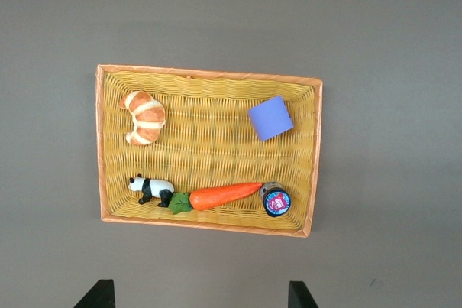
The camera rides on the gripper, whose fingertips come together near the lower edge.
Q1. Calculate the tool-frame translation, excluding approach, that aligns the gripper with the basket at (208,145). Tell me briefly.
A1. Move 1.4 centimeters to the left and 10.6 centimeters up.

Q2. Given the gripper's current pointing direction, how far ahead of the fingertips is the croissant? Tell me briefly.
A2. Looks like 38.5 centimeters.

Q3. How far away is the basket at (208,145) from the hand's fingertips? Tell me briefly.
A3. I'd put it at 44.8 centimeters.

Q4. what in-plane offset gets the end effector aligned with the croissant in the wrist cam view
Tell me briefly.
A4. Go 12.2 centimeters to the left and 16.5 centimeters up.

